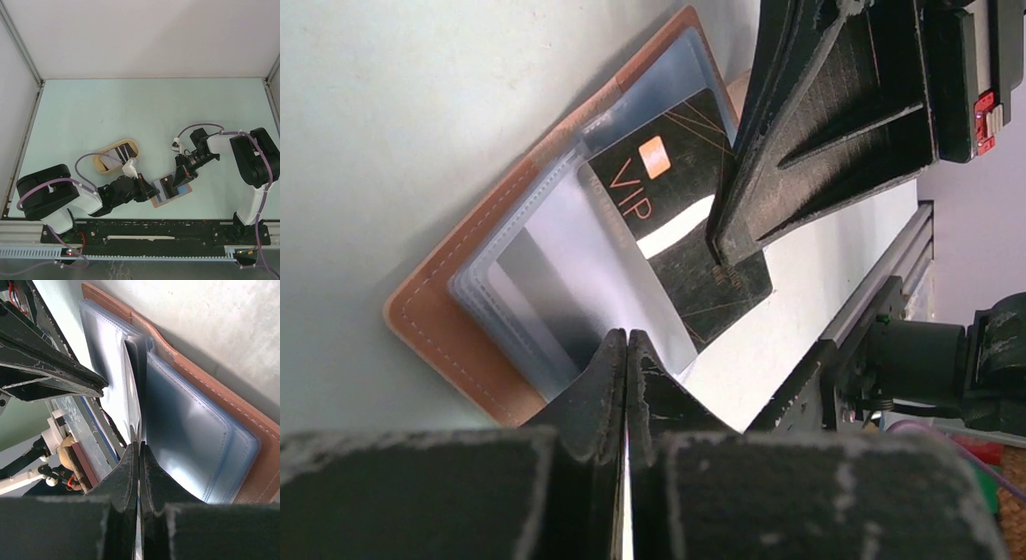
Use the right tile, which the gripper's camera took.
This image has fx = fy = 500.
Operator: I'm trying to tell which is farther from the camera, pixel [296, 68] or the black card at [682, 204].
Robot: The black card at [682, 204].
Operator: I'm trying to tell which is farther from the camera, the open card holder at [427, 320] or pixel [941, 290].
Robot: Pixel [941, 290].
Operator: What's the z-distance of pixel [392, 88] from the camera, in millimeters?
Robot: 109 mm.
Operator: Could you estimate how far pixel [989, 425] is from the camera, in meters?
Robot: 0.336 m.
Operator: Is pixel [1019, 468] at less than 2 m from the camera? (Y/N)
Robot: Y.
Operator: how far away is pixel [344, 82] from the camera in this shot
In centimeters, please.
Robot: 10.1 cm.
